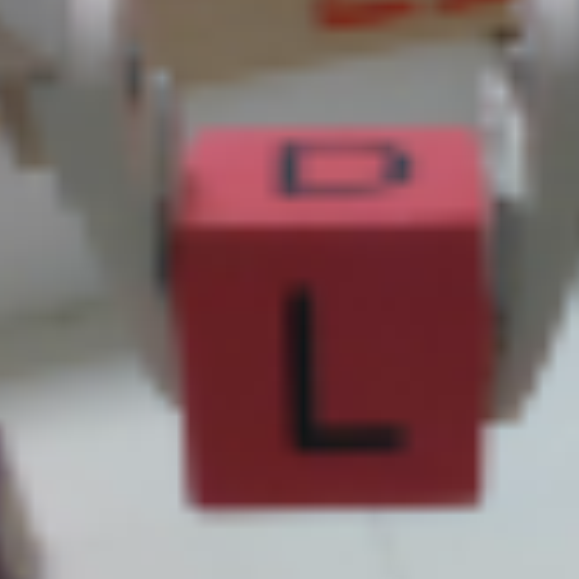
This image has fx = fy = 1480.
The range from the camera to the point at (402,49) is 35 cm.
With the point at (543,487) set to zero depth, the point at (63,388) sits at 5 cm.
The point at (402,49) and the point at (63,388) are 11 cm apart.
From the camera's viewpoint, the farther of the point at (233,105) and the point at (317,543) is the point at (233,105).
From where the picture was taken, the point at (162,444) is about 34 cm away.
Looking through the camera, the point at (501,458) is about 32 cm away.
